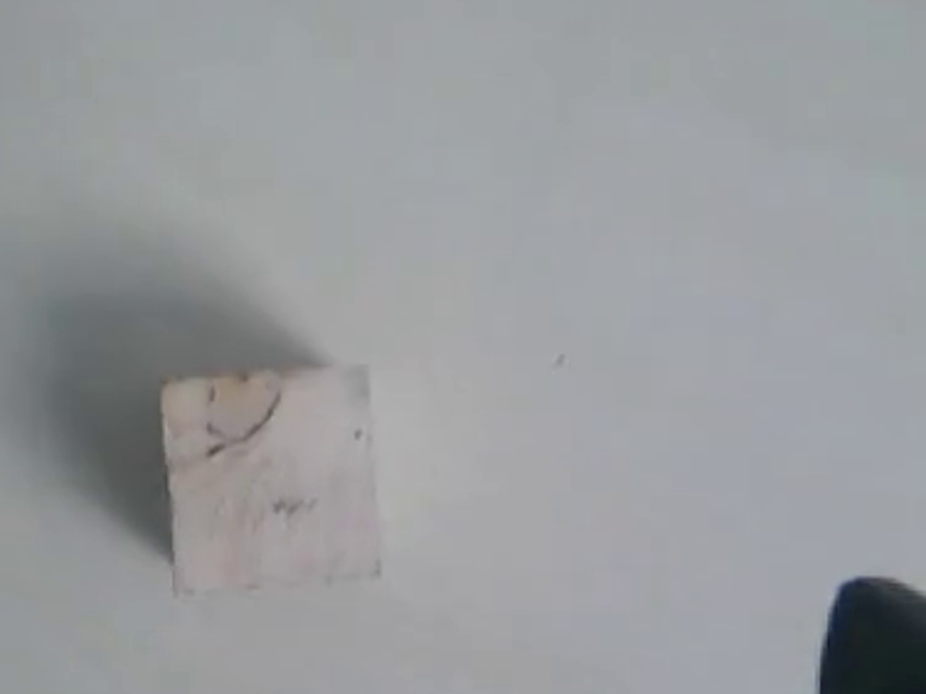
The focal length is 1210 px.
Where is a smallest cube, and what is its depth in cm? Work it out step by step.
Location: (274, 476)
Endpoints: (262, 370), (281, 583)
Span in the image = sqrt((281 - 262)^2 + (583 - 370)^2) = 214 px
True span: about 3.9 cm
Distance from the camera = focal length * true span / span in the image = 1210 * 3.9 / 214 = 22.1 cm
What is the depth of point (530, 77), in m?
0.284
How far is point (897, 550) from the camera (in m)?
0.275
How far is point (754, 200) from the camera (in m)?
0.284
